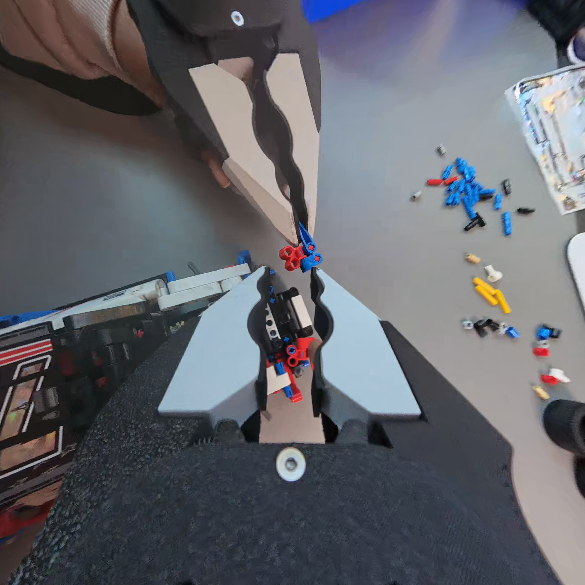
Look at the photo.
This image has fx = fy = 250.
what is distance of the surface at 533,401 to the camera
8.7 in

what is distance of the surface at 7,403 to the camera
4.4 in

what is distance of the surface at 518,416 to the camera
8.5 in

